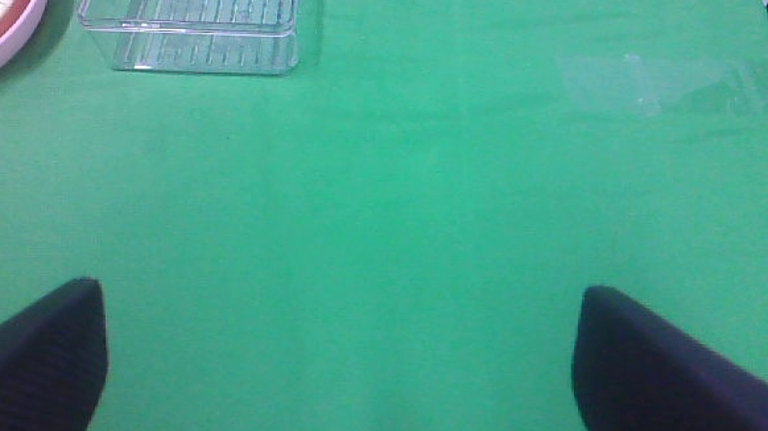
From the hand camera's perspective, the bread near (0, 11) is offset from the gripper centerline by 0.008m up.
To center on the bread near (0, 11), the arm must translate left.
